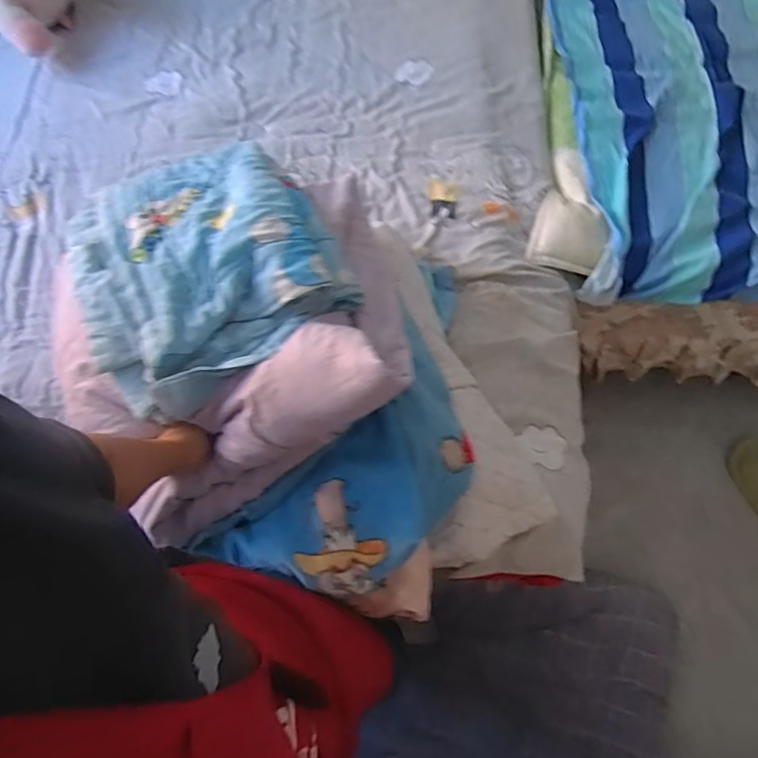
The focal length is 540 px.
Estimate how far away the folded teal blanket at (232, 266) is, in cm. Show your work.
Endpoints: (91, 359), (316, 211)
Real span ≈ 37.1 cm
Span in pixels = √((316 − 91)² + (359 − 211)²) = 269 px
Distance from the camera = focal length × real span ÷ span in pixels = 540 × 37.1 ÷ 269 = 74.5 cm
